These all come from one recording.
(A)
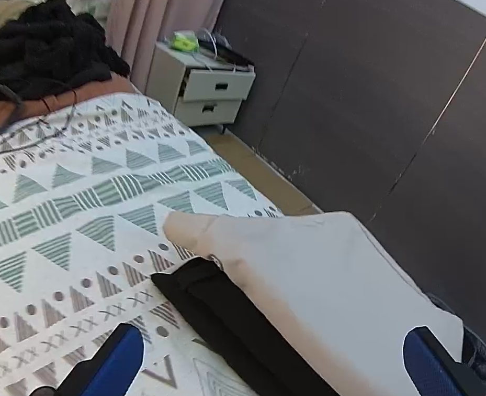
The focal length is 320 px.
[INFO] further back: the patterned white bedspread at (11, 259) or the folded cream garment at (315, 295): the patterned white bedspread
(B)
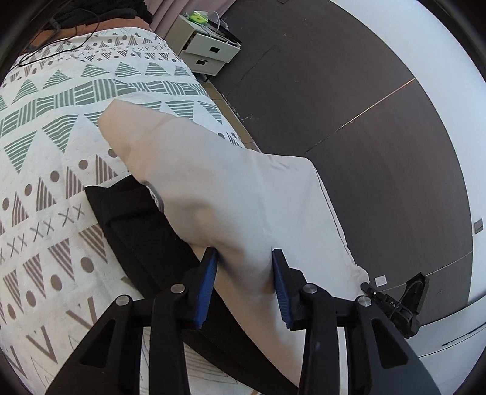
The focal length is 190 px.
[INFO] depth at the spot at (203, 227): 11.3 cm
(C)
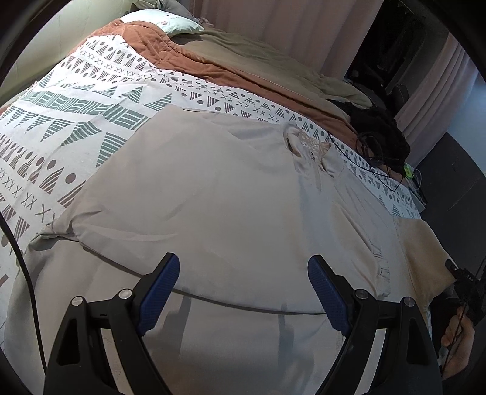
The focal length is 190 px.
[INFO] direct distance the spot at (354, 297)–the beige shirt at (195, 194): 18.3 cm
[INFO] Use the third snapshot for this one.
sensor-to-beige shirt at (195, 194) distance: 20.7 cm
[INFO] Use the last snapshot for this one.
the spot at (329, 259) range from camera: 22.0 cm
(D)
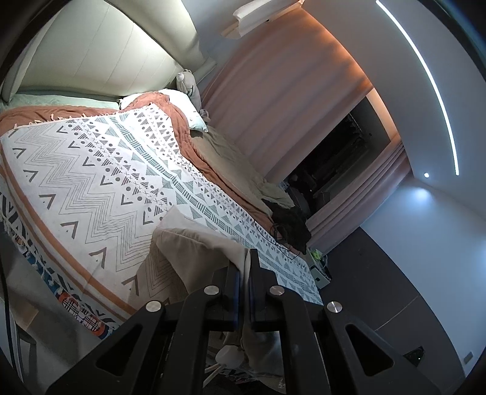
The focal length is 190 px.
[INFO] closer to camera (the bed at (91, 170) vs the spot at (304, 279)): the bed at (91, 170)
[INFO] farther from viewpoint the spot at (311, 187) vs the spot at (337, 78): the spot at (311, 187)
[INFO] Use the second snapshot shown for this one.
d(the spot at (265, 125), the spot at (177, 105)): 98.8 cm
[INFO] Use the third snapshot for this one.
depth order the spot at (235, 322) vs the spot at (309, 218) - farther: the spot at (309, 218)
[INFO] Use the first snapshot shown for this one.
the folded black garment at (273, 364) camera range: 31.9 cm
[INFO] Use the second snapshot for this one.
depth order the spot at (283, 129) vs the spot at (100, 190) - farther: the spot at (283, 129)
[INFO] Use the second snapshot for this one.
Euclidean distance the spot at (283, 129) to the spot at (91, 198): 117.3 cm
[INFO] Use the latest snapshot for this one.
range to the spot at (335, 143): 213.2 cm
